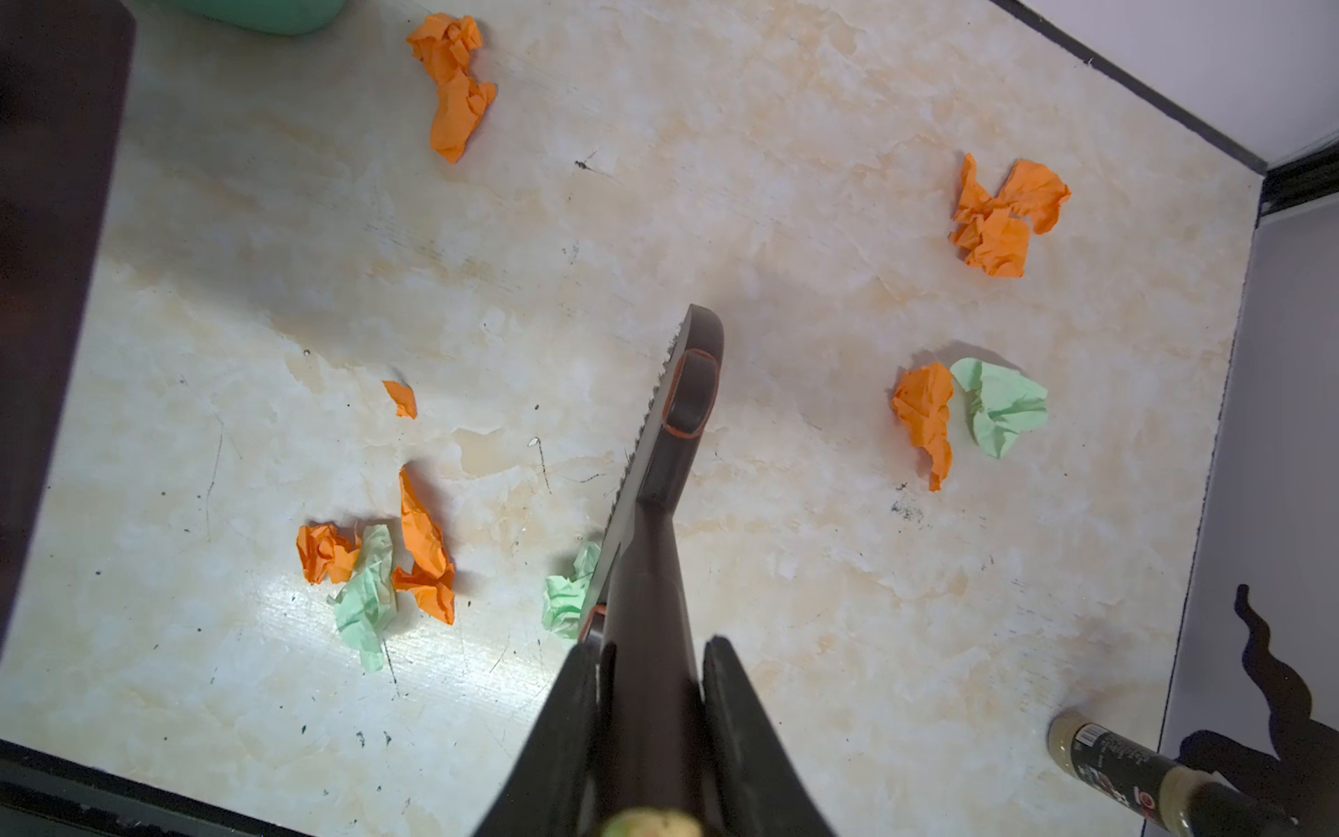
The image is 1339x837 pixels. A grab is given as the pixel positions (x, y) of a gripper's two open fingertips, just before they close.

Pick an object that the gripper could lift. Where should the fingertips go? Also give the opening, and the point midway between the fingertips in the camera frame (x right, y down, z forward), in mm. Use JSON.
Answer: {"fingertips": [[938, 353], [985, 471]], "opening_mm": 90, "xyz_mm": [235, 10, 352]}

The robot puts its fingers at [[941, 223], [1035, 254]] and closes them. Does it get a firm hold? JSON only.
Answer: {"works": true}

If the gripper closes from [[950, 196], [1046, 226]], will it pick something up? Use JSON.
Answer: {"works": true}

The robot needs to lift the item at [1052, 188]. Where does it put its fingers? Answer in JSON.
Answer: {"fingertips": [[946, 211], [1035, 243]]}

